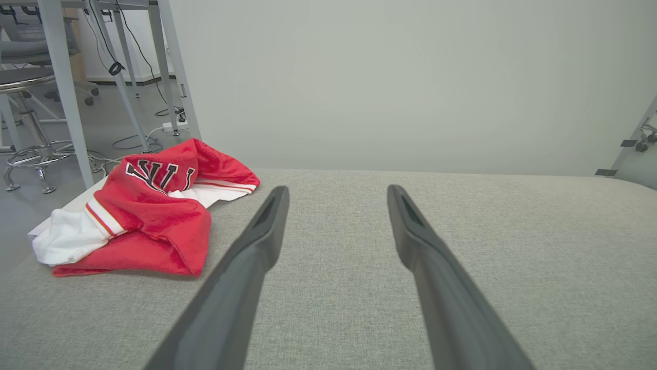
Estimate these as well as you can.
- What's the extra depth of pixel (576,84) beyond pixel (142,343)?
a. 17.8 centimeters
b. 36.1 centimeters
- b
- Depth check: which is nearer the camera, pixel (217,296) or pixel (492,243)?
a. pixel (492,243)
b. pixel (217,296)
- b
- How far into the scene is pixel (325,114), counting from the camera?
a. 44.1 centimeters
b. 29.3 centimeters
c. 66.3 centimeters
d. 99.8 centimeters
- c
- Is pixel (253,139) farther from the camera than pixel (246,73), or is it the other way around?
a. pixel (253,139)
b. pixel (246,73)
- a
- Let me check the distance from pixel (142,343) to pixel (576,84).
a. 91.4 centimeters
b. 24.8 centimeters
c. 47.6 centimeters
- a
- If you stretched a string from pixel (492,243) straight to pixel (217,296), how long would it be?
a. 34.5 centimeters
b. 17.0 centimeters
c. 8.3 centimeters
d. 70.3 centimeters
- a
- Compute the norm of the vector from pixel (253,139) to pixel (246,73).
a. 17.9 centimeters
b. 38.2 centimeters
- a
